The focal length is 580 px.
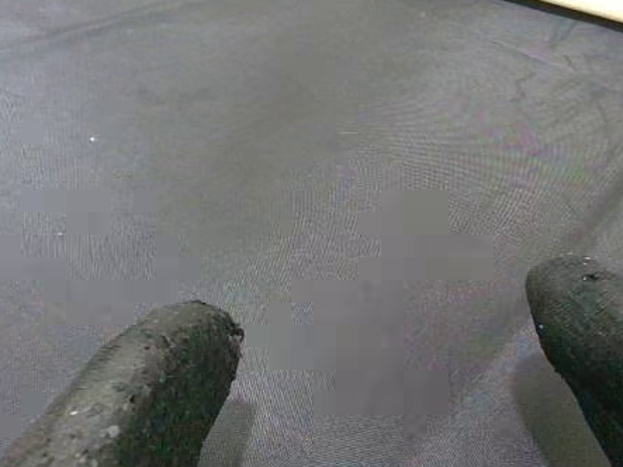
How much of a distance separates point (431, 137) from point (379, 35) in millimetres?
75

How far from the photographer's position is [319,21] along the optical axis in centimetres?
26.4

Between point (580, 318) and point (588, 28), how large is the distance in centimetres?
23.5

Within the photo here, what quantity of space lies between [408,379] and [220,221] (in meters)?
0.074

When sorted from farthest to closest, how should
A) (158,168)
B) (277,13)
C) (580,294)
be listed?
(277,13), (158,168), (580,294)

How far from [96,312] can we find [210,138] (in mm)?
77

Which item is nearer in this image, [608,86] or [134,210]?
[134,210]

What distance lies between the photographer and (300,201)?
7.05 inches

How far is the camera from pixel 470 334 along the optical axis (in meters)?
0.145

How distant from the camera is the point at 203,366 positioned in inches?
3.45

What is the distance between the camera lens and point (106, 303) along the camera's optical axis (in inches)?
6.02

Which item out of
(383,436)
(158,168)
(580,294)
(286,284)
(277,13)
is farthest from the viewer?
(277,13)

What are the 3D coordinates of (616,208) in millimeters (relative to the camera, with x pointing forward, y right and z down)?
(174, 97, -8)

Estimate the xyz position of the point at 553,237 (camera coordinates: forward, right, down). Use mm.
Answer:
(167, 73, 1)

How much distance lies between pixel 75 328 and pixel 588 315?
121mm

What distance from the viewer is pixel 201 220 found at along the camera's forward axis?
174mm

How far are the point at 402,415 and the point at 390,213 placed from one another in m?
0.067

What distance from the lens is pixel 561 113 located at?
0.214 m

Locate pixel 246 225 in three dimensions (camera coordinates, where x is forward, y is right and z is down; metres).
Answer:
(0.172, -0.019, -0.002)

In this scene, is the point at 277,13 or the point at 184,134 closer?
the point at 184,134

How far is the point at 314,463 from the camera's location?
0.122m

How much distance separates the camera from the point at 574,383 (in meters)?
0.085

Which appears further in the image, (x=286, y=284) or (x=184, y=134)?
(x=184, y=134)
